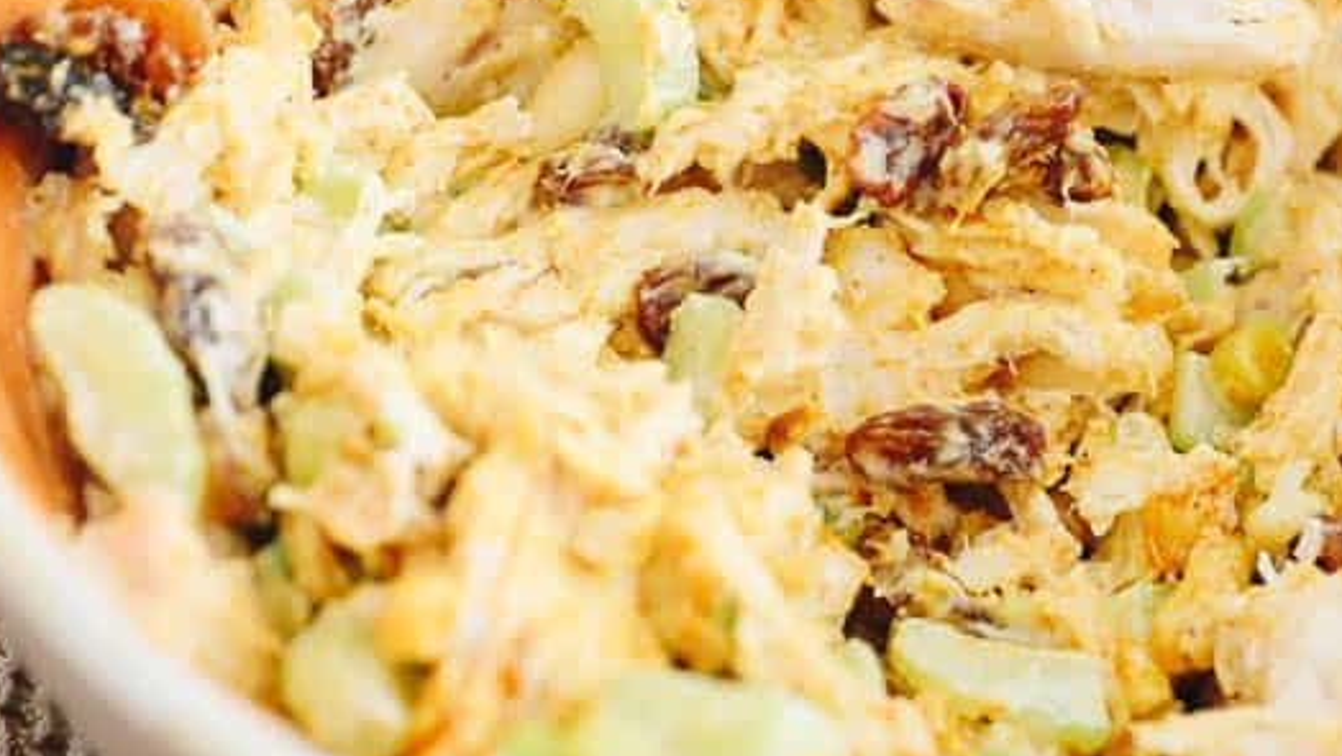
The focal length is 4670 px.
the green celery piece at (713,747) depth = 35 cm
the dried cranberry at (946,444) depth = 39 cm
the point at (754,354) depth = 39 cm
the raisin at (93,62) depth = 39 cm
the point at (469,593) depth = 35 cm
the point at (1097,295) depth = 40 cm
